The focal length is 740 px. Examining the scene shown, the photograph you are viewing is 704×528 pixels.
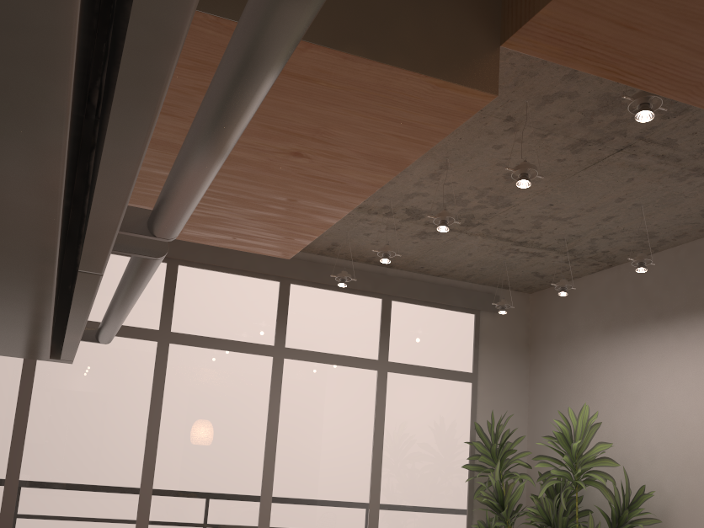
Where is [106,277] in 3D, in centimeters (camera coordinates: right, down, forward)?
(-204, 11, 613)

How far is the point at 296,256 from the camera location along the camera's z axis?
6847 mm

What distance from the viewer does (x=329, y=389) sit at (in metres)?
6.66

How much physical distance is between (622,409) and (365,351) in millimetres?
2272

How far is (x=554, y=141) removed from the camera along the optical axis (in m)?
4.45

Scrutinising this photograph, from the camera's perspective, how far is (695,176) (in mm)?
4792

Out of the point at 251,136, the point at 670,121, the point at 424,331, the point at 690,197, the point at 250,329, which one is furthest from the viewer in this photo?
the point at 424,331

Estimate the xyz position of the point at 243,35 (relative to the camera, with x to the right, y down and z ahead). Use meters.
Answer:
(-0.04, -0.09, 0.29)

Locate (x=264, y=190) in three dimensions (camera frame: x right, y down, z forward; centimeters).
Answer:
(-39, -32, 334)

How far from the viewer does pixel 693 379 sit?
18.5 feet

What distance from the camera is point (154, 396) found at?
6038 millimetres

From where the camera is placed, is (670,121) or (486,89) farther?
(670,121)

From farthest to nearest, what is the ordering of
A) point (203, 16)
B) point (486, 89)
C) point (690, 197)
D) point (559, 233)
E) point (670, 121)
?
1. point (559, 233)
2. point (690, 197)
3. point (670, 121)
4. point (486, 89)
5. point (203, 16)

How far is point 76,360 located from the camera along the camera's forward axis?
19.3ft

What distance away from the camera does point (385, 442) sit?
6.75m

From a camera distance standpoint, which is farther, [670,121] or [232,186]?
[670,121]

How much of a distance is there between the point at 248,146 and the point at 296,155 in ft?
0.63

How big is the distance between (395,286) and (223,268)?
166 cm

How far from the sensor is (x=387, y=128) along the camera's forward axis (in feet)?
8.86

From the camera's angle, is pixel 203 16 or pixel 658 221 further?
pixel 658 221

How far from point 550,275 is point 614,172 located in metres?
2.40

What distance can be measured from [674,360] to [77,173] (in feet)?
18.5

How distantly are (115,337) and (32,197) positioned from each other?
235 inches
